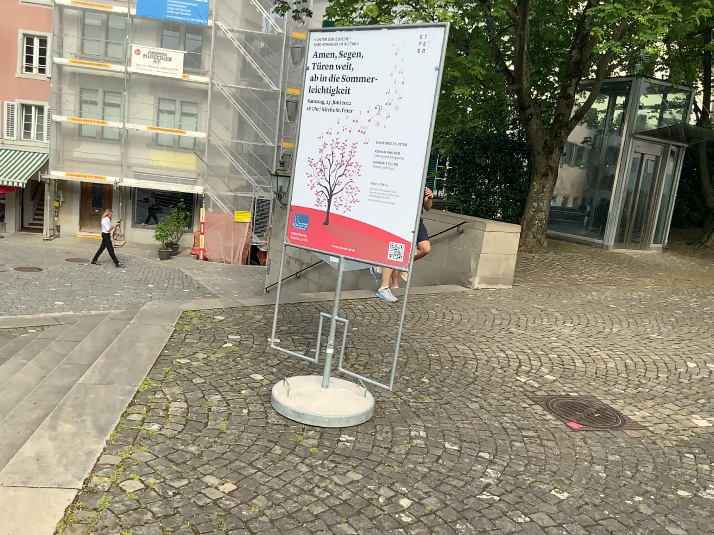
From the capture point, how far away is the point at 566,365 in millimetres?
4824

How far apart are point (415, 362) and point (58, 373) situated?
247 cm

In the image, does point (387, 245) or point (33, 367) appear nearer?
point (387, 245)

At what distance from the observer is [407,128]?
128 inches

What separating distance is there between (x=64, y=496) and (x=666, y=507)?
269cm

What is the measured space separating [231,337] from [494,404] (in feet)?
6.49

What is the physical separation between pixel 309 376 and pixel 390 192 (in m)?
1.31

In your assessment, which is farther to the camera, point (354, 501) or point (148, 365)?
point (148, 365)

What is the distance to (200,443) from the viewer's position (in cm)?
290

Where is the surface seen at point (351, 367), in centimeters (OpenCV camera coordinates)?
(0, 71, 421)

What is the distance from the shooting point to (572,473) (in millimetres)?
3082

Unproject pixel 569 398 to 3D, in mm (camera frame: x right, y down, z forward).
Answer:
(1522, 915, 4164)

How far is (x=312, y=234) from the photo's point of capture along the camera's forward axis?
144 inches

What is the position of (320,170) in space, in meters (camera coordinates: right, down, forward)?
(-0.19, -0.60, 3.63)

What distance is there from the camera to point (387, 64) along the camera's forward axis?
331 cm

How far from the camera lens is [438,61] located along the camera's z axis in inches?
125

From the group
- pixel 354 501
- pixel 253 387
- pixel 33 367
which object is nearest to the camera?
pixel 354 501

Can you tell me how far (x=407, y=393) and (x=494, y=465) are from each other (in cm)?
94

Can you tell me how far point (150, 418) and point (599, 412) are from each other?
285cm

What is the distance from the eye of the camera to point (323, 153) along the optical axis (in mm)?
3611

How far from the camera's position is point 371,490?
266 cm

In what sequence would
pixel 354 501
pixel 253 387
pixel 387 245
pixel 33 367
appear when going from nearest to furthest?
pixel 354 501, pixel 387 245, pixel 253 387, pixel 33 367
